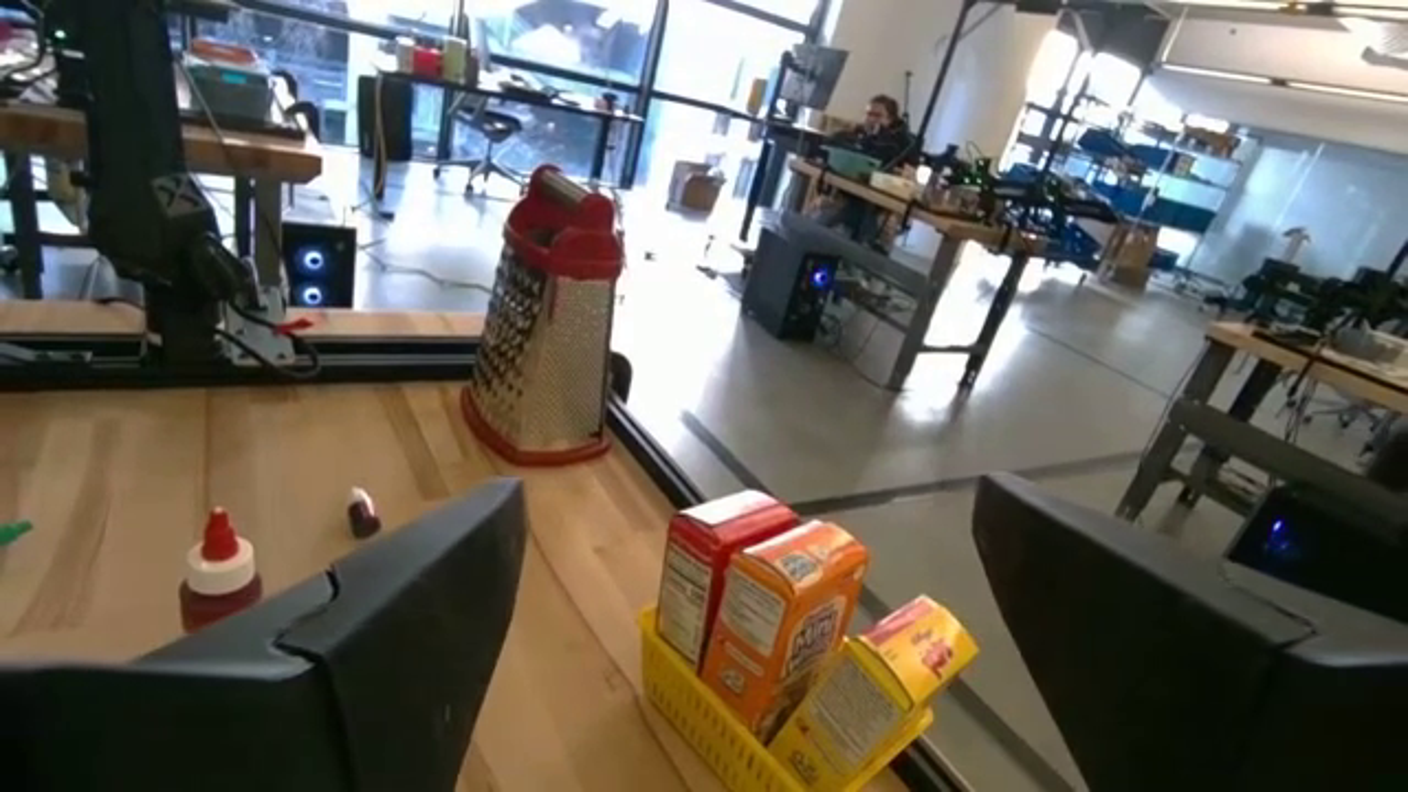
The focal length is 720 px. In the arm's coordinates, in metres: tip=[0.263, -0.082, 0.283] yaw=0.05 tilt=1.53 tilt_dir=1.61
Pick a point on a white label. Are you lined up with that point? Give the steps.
White label: at (687, 579)
Going straight down, the gripper lands: below the image
Offset right in the image ≈ 0.023 m
Offset up in the image ≈ 0.240 m
Image right, in the arm's axes = (cos(yaw), sin(yaw)) = (cos(0.05), sin(0.05)) = (0.999, 0.050)
Image up, in the arm's axes = (-sin(yaw), cos(yaw)) = (-0.050, 0.999)
Move = offset right * image right + offset up * image up = 0.023 * (0.999, 0.050) + 0.240 * (-0.050, 0.999) = (0.011, 0.241) m
New position = tip + move = (0.263, -0.082) + (0.011, 0.241) = (0.274, 0.159) m
Length of the move = sqrt(0.011^2 + 0.241^2) = 0.241 m
Lined up (within 0.02 m)? 0.241 >= 0.02, so no
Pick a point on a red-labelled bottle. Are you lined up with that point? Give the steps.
Red-labelled bottle: at (223, 586)
Going straight down, the gripper lands: below the image
Offset right in the image ≈ -0.199 m
Offset up in the image ≈ 0.179 m
Image right, in the arm's axes = (cos(yaw), sin(yaw)) = (cos(0.05), sin(0.05)) = (0.999, 0.050)
Image up, in the arm's axes = (-sin(yaw), cos(yaw)) = (-0.050, 0.999)
Move = offset right * image right + offset up * image up = -0.199 * (0.999, 0.050) + 0.179 * (-0.050, 0.999) = (-0.208, 0.169) m
New position = tip + move = (0.263, -0.082) + (-0.208, 0.169) = (0.055, 0.087) m
Length of the move = sqrt((-0.208)^2 + 0.169^2) = 0.268 m
Lined up (within 0.02 m)? 0.268 >= 0.02, so no
